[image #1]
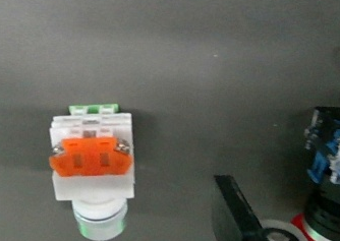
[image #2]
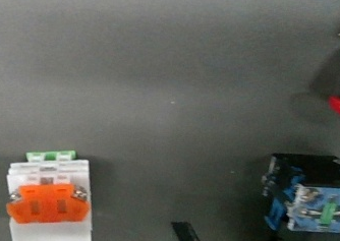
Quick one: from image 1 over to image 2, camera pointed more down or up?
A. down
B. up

B.

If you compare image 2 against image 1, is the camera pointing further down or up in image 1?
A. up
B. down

B.

